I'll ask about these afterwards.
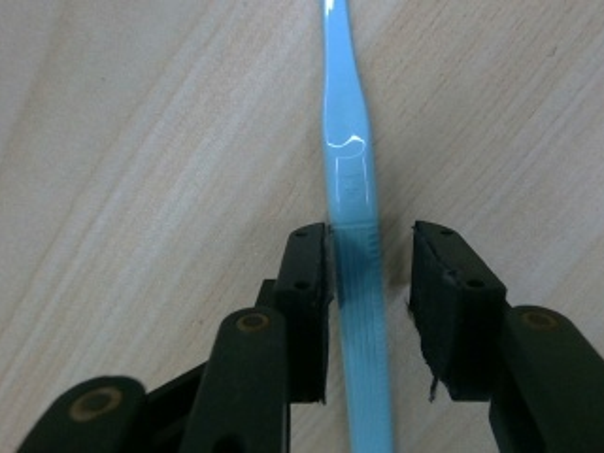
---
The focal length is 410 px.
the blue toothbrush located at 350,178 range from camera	0.104m
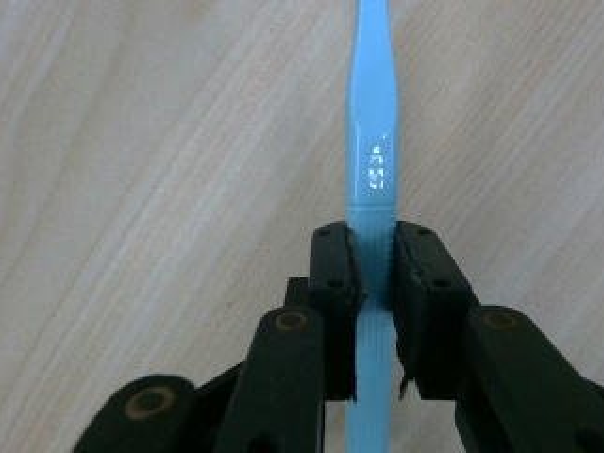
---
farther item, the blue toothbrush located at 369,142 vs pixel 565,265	pixel 565,265
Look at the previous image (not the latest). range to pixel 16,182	0.118m
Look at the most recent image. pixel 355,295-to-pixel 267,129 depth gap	0.050m
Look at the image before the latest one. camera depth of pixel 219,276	0.119m
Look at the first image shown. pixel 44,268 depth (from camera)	0.123m
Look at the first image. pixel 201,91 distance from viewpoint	0.108m
